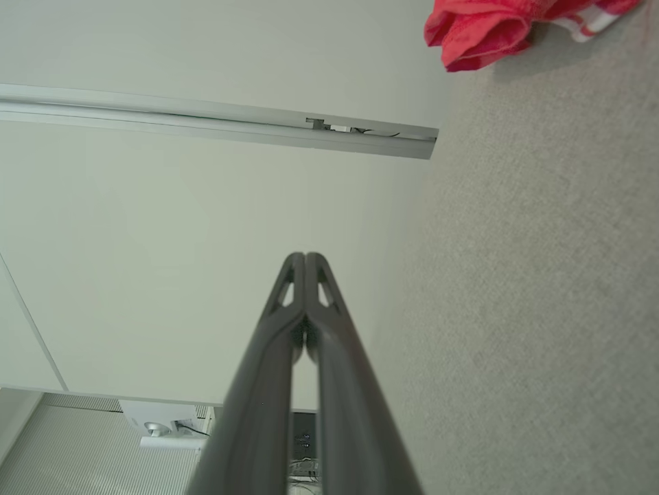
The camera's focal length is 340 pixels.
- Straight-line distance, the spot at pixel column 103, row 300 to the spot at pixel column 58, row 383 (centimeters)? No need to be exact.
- About 54 cm.
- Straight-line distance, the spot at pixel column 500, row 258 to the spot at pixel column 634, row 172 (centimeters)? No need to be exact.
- About 9 cm.
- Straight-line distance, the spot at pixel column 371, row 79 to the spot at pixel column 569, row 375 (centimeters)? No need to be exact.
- About 57 cm.
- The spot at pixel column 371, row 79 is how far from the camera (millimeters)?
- About 608 mm.
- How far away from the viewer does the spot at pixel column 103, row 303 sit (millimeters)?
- About 915 mm.
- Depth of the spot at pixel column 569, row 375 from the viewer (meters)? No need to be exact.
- About 0.17 m.
